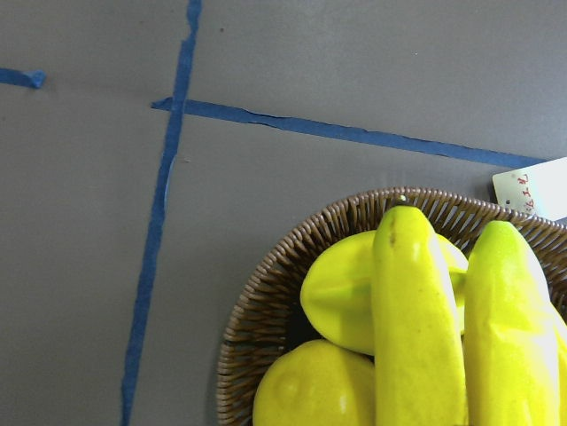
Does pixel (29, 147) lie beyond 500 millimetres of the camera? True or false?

false

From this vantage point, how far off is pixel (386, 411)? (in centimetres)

Approximately 18.3 centimetres.

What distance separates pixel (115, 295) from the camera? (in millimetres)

Looks like 273 millimetres.

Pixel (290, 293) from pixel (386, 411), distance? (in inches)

3.8 inches

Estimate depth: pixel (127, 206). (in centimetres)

I'd estimate 27.6 centimetres.

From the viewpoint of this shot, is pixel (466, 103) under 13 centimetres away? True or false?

false

